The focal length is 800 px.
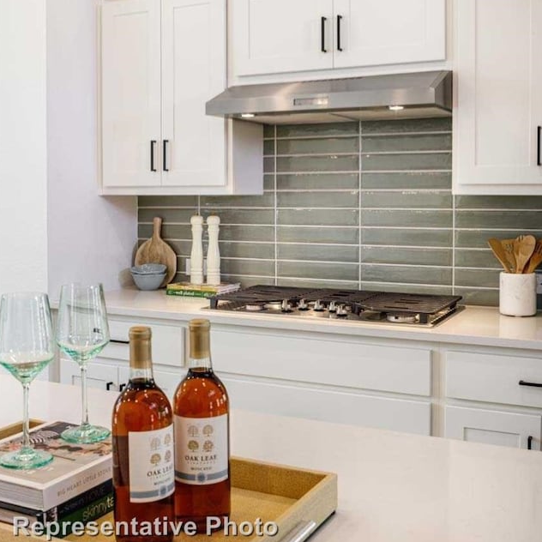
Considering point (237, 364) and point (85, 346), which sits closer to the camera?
point (85, 346)

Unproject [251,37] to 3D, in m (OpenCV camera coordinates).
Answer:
(-0.07, -0.90, 3.10)

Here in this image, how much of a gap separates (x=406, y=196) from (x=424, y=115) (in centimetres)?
34

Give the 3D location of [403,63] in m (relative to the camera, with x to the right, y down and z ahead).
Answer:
(0.47, -0.73, 2.84)

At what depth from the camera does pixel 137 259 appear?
3.78m

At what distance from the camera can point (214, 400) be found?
0.97 meters

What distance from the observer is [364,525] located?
3.56ft

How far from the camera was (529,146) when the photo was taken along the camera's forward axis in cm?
267

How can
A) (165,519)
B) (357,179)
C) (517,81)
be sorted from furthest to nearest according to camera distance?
1. (357,179)
2. (517,81)
3. (165,519)

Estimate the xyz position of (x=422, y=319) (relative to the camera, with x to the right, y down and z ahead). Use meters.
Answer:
(0.50, 0.16, 2.66)

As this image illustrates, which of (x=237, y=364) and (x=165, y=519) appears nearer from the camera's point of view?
(x=165, y=519)

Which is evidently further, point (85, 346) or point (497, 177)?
point (497, 177)

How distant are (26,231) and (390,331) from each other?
5.40 ft

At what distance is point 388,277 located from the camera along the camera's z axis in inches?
130

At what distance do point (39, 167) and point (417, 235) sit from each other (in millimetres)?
1571

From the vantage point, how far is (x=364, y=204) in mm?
3331

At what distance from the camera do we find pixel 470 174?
9.08 ft

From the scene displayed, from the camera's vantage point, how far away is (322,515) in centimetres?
109

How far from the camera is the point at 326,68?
2.96 meters

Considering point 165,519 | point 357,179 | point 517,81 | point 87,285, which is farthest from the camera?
point 357,179

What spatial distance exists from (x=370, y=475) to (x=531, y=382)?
4.36 ft

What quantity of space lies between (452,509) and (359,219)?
2.29 metres

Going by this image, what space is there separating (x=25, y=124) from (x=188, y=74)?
717 mm
